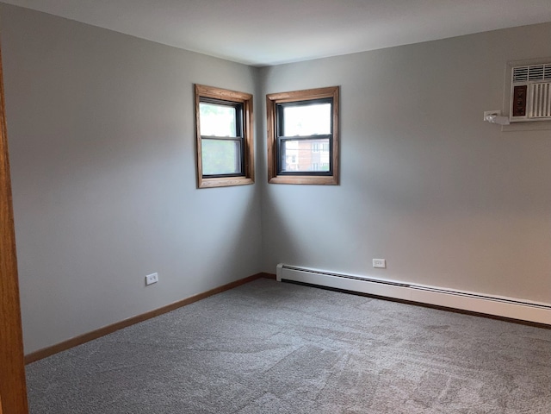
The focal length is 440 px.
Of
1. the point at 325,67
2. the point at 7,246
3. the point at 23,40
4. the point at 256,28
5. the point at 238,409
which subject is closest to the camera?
the point at 7,246

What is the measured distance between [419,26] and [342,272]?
255 centimetres

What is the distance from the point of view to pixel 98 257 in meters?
3.62

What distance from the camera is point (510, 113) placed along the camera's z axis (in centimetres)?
373

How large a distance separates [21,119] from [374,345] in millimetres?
3074

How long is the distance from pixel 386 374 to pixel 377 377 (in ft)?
0.25

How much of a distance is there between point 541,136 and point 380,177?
144cm

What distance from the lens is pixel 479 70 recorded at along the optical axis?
3861mm

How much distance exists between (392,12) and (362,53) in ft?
3.99

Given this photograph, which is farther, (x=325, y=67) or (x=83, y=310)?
(x=325, y=67)

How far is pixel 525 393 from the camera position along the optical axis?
266 centimetres

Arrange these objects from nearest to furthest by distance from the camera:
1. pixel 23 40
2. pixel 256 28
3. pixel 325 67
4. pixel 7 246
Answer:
pixel 7 246, pixel 23 40, pixel 256 28, pixel 325 67

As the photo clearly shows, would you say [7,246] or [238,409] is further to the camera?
[238,409]

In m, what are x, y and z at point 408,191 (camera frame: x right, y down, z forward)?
(1.31, -0.16, 4.31)

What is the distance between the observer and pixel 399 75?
4277 mm

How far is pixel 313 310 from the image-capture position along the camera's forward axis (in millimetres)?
4215

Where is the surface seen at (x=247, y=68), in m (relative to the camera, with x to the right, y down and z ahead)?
(-0.32, -1.60, 5.09)

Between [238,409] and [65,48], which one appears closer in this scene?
[238,409]

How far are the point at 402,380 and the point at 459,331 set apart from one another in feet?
3.44

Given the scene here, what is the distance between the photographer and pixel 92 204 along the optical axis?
3555 millimetres

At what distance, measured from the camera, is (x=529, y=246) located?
3.76 meters

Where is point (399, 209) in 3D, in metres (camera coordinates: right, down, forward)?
(1.24, 0.02, 4.38)

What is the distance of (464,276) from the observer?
4086 millimetres
